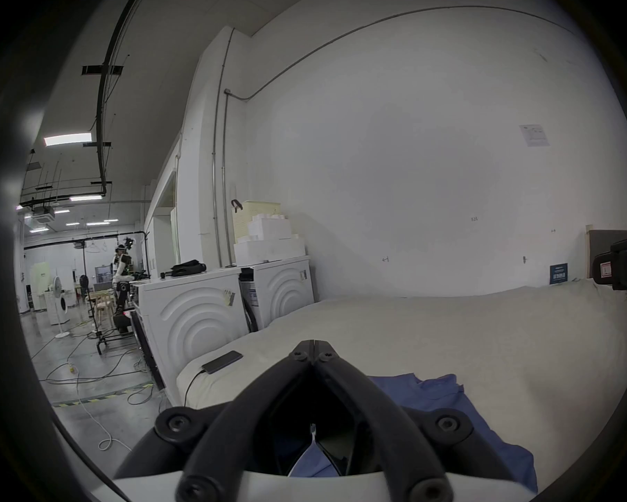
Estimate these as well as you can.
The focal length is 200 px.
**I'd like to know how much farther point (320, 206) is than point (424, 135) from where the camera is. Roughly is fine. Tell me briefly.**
Close to 23 inches.

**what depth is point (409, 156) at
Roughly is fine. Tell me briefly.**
46 inches.

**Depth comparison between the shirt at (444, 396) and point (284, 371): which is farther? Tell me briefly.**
The shirt at (444, 396) is the more distant one.

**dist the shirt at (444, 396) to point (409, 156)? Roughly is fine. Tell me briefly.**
About 54 inches, straight-line.

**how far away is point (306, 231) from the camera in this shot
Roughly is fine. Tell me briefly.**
The depth is 69 inches.

